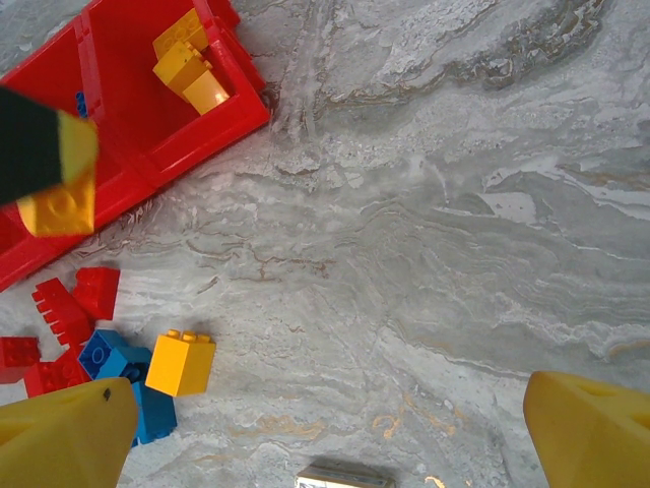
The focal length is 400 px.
- What's the z-distance of the yellow brick at <181, 361> from the camera, in cm? A rough figure will do.
- 29 centimetres
- I need the width of the yellow brick at <181, 361>. I need it in cm. A rough figure will do.
- 4 centimetres
- For this image, determine the depth of the blue brick at <105, 341>. I need it in cm. A rough figure will do.
- 33 centimetres
- How much is the distance from the blue brick at <105, 341> to the yellow brick at <181, 361>, in cm? A rough figure will do.
- 9 centimetres
